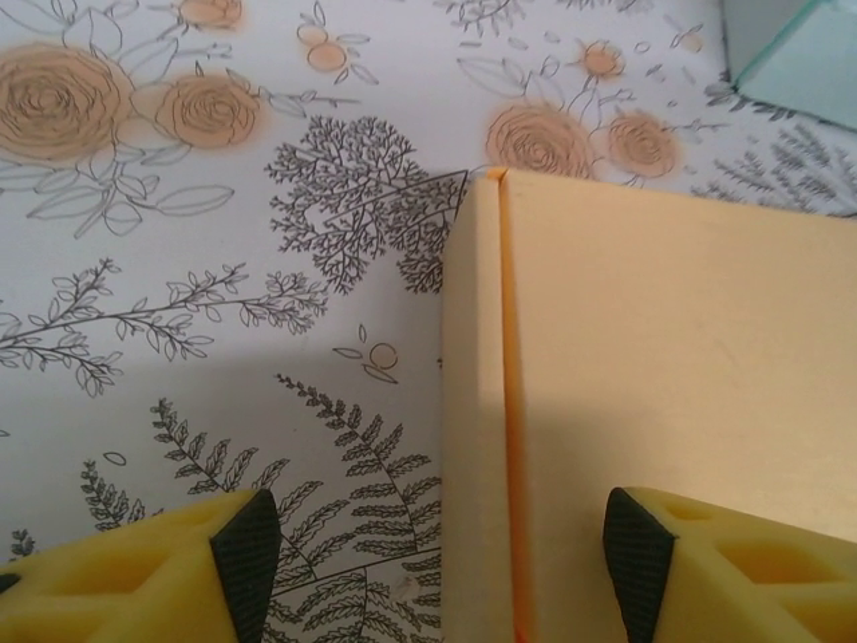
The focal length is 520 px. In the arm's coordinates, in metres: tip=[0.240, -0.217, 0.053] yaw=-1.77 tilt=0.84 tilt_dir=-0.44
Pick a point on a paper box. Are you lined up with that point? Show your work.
Paper box: at (656, 340)
Going straight down, the gripper lands at: (400, 515)
Offset right in the image ≈ 0.050 m
Offset up in the image ≈ 0.036 m
Image right, in the arm's axes = (cos(yaw), sin(yaw)) = (cos(-1.77), sin(-1.77)) = (-0.198, -0.980)
Image up, in the arm's axes = (-sin(yaw), cos(yaw)) = (0.980, -0.198)
Move = offset right * image right + offset up * image up = 0.050 * (-0.198, -0.980) + 0.036 * (0.980, -0.198) = (0.025, -0.056) m
Target = tip + move = (0.240, -0.217) + (0.025, -0.056) = (0.265, -0.273) m
Distance to move = sqrt(0.025^2 + (-0.056)^2) = 0.061 m
Lined up (within 0.02 m)? 0.061 >= 0.02, so no
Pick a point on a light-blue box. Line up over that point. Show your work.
Light-blue box: at (790, 47)
Going straight down, the gripper lands at: (400, 515)
Offset right in the image ≈ 0.136 m
Offset up in the image ≈ 0.158 m
Image right, in the arm's axes = (cos(yaw), sin(yaw)) = (cos(-1.77), sin(-1.77)) = (-0.198, -0.980)
Image up, in the arm's axes = (-sin(yaw), cos(yaw)) = (0.980, -0.198)
Move = offset right * image right + offset up * image up = 0.136 * (-0.198, -0.980) + 0.158 * (0.980, -0.198) = (0.128, -0.165) m
Target = tip + move = (0.240, -0.217) + (0.128, -0.165) = (0.368, -0.382) m
Distance to move = sqrt(0.128^2 + (-0.165)^2) = 0.209 m
Lined up to begin with (within 0.02 m)? 0.209 >= 0.02, so no
